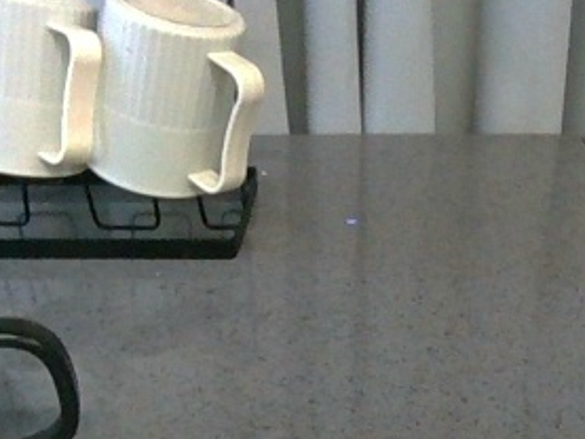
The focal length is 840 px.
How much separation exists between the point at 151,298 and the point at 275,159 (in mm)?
247

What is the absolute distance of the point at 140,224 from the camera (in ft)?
1.86

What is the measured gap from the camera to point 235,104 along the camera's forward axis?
1.479 feet

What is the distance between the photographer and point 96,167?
483mm

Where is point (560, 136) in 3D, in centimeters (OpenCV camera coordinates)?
(23.0, -7.1, 72.4)

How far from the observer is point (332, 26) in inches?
28.44

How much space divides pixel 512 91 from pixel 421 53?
0.283ft

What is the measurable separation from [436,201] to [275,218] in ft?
0.38

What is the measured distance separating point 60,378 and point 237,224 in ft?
0.84

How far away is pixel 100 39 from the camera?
18.02 inches

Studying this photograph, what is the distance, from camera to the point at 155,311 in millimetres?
458

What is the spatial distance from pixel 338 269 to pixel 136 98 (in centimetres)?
15.1

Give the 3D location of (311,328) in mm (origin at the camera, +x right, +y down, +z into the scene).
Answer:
(10, 57, 438)

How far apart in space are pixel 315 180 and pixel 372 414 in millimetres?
303

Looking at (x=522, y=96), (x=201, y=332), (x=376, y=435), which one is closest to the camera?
(x=376, y=435)

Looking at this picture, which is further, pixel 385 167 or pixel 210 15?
pixel 385 167

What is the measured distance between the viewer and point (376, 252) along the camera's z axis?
524 millimetres

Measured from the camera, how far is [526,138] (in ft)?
2.37

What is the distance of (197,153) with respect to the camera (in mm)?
474

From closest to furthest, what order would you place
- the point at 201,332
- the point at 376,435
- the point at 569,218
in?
the point at 376,435
the point at 201,332
the point at 569,218

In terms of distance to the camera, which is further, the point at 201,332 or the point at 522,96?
the point at 522,96

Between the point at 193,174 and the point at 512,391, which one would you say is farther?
the point at 193,174

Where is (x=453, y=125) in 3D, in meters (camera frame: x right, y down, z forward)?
(0.144, -0.082, 0.761)
